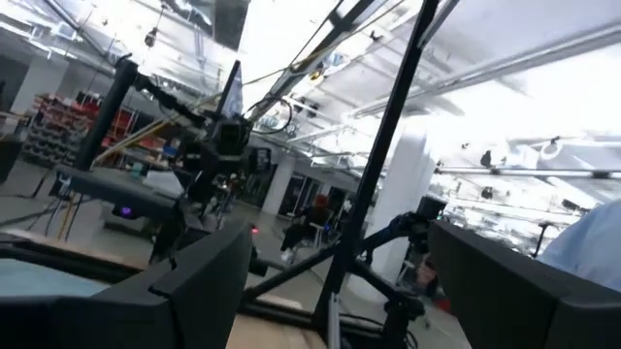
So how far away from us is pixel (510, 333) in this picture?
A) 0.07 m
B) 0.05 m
A) 0.07 m
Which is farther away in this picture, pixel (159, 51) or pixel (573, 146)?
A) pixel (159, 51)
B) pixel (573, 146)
A) pixel (159, 51)
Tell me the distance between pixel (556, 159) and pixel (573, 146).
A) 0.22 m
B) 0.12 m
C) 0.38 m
A) 0.22 m
